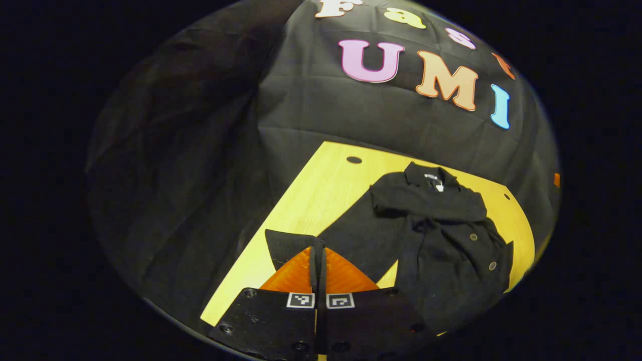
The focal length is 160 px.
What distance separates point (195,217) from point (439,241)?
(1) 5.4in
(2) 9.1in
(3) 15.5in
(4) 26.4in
4

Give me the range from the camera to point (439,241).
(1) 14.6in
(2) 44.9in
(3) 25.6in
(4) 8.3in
4

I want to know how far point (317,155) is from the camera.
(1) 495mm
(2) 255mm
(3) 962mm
1

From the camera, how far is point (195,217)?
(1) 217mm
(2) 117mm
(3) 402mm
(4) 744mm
3

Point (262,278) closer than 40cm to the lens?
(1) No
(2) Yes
2

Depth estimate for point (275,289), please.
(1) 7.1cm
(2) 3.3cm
1

